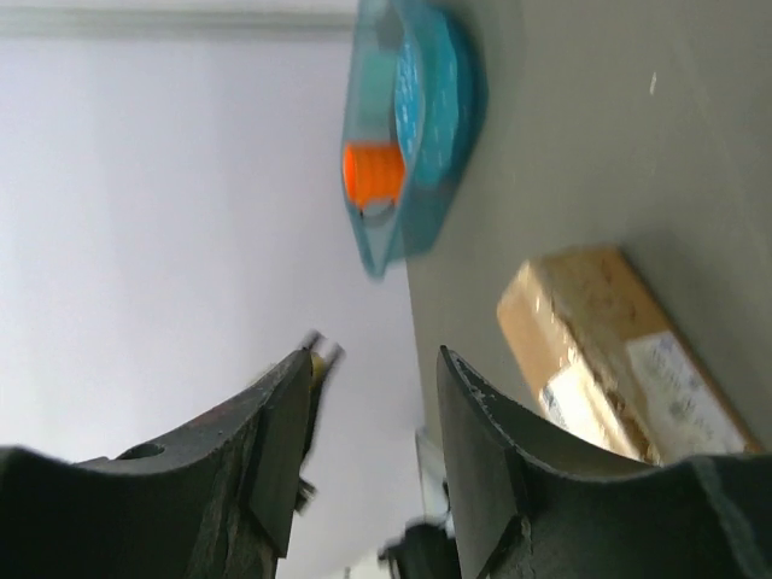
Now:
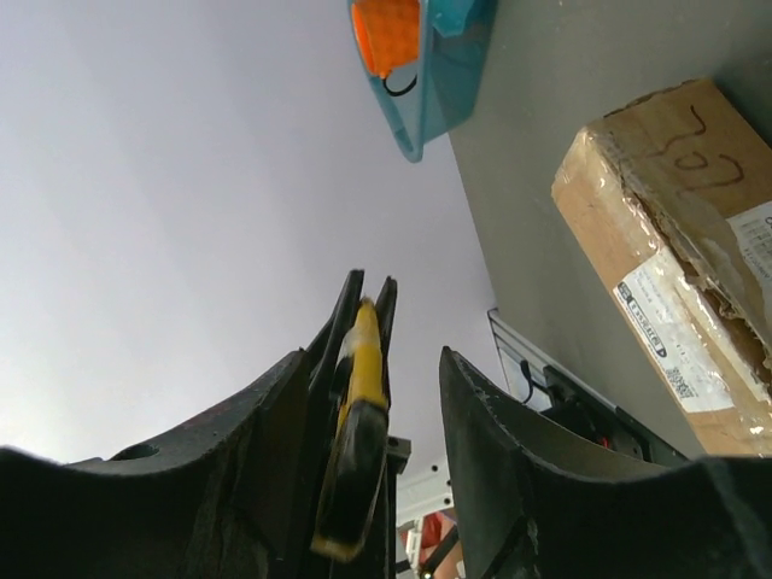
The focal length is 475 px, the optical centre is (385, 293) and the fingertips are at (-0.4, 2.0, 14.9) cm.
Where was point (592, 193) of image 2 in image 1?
[529, 313]
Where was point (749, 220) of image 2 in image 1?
[638, 345]
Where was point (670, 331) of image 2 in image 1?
[580, 426]
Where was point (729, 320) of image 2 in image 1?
[623, 417]
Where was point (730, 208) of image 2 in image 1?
[626, 334]
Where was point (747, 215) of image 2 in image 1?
[637, 341]
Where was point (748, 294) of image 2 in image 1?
[637, 399]
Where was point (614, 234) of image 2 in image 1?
[543, 347]
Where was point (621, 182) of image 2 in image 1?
[552, 305]
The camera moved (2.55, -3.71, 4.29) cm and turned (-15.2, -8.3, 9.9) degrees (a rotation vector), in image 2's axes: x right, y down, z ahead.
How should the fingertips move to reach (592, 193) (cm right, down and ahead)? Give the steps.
Match in image 1: (529, 313)
Lens distortion: small
Without the rotation = (529, 313) rotated by (15.2, 8.3, -9.9) degrees = (604, 149)
Parallax in y = 149 - 193 = -44 px
Pixels from centre = 149 - 293 = -144 px
Depth = (focal length × move down - pixels from centre × move ahead) / parallax = (475 × (-3.71) - (-144) × 4.29) / (-44) = (-1762.25 - (-617.76)) / (-44) = -1144.49 / (-44) = 26.0 cm
Right of the camera = (x - centre x) × depth / focal length = (592 - 385) × 26.0 / 475 = 11.3 cm
Down from the camera = (y - centre y) × depth / focal length = (193 - 293) × 26.0 / 475 = -5.5 cm
From the fingertips = (right, down, depth) - fingertips = (11.3, -5.5, 26.0) - (-0.4, 2.0, 14.9) = (11.7, -7.5, 11.1) cm
Would the fingertips close on that exact spot? no
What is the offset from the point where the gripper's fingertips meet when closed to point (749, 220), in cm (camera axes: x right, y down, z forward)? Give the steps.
Match in image 1: (638, 345)
Lens distortion: small
Without the rotation = (638, 345) rotated by (15.2, 8.3, -9.9) degrees = (735, 161)
Parallax in y = 161 - 220 = -59 px
Pixels from centre = 161 - 293 = -132 px
Depth = (focal length × move down - pixels from centre × move ahead) / parallax = (475 × (-3.71) - (-132) × 4.29) / (-59) = (-1762.25 - (-566.28)) / (-59) = -1195.97 / (-59) = 20.3 cm
Right of the camera ≈ 15.8 cm
Down from the camera ≈ -3.2 cm
From the fingertips = (right, down, depth) - fingertips = (15.8, -3.2, 20.3) - (-0.4, 2.0, 14.9) = (16.2, -5.2, 5.4) cm
Would the fingertips close on that exact spot? no
